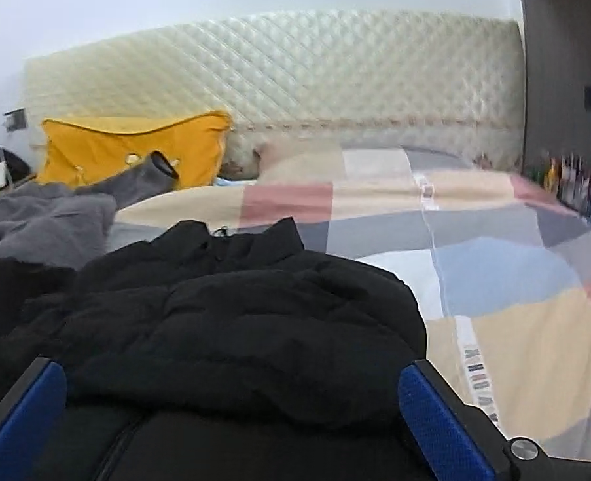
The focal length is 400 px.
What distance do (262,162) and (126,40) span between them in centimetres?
61.1

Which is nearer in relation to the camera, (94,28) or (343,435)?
(343,435)

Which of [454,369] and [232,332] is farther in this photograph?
[454,369]

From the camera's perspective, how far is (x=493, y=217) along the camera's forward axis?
0.73m

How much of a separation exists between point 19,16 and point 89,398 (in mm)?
1581

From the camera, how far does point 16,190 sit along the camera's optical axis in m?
0.85

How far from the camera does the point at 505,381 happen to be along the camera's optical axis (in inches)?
15.29

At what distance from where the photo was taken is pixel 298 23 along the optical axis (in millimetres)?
1077

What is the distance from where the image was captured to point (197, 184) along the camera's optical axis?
1012 mm

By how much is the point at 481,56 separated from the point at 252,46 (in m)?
0.71

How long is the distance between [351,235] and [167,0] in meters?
1.02

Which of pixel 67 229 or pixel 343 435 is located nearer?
pixel 343 435

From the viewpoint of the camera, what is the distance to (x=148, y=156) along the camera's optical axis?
0.98 meters

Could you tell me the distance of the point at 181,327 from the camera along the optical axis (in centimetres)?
35.6

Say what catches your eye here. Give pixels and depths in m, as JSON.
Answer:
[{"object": "jacket", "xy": [245, 333], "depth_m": 0.348}]

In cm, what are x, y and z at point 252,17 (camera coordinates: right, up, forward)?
(-10.7, 67.3, 107.9)

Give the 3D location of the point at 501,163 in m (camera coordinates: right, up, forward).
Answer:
(0.684, 0.247, 1.183)

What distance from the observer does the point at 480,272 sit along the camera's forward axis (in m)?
0.58
